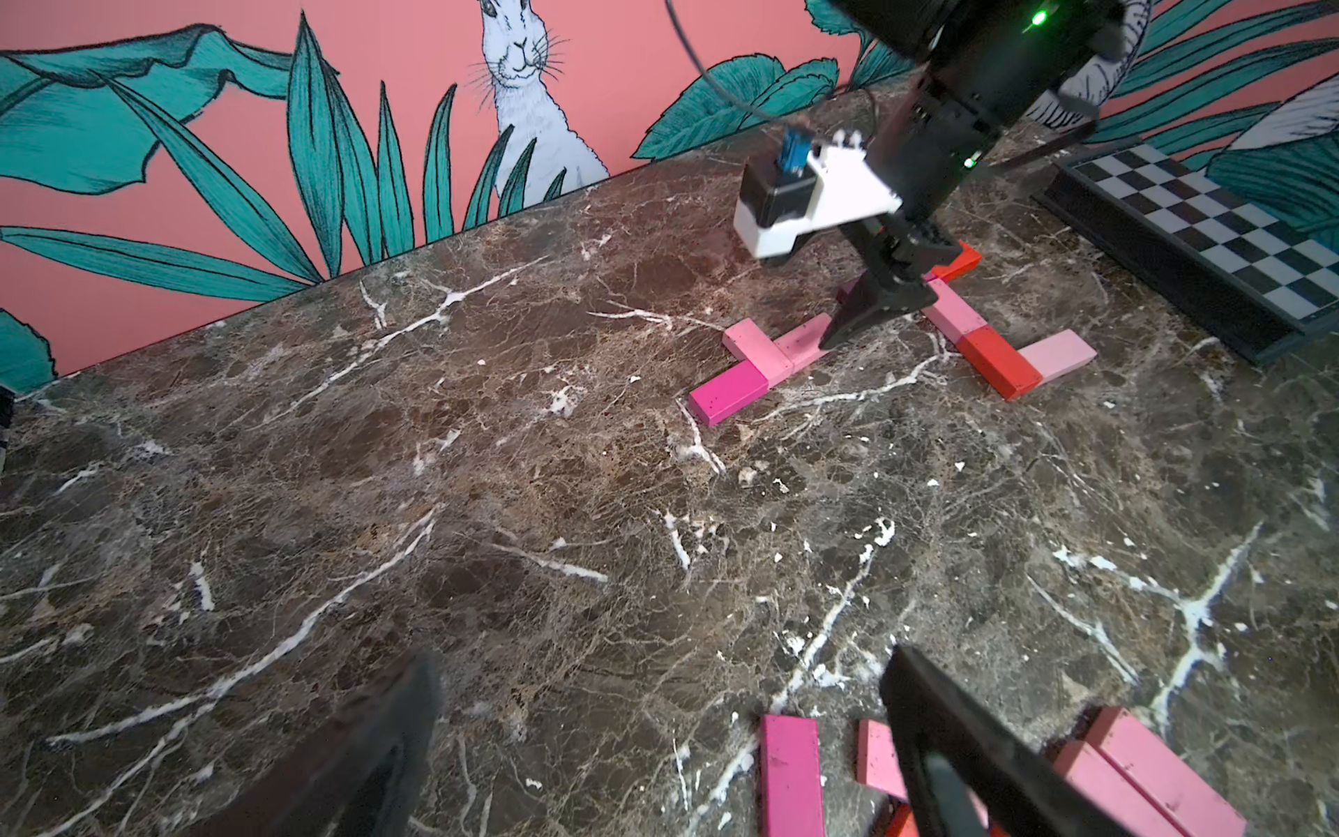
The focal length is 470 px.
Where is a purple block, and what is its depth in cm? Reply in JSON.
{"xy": [736, 388], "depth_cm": 38.0}
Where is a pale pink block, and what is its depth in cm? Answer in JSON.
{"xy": [1123, 739], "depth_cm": 25.4}
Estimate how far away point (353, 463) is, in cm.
36.2
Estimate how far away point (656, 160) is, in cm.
61.7
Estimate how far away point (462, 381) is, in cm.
40.3
